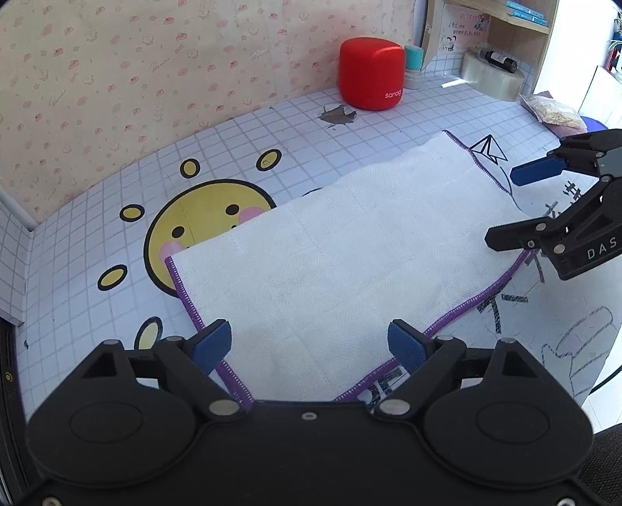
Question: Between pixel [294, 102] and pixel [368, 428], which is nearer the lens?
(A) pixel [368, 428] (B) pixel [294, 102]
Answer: A

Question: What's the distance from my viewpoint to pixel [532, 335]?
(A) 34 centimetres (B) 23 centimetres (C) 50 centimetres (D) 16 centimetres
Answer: D

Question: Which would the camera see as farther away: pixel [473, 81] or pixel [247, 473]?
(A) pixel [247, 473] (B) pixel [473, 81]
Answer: B

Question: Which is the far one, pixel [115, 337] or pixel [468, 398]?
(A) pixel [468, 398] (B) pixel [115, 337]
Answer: B

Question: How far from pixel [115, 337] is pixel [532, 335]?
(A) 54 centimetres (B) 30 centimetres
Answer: B

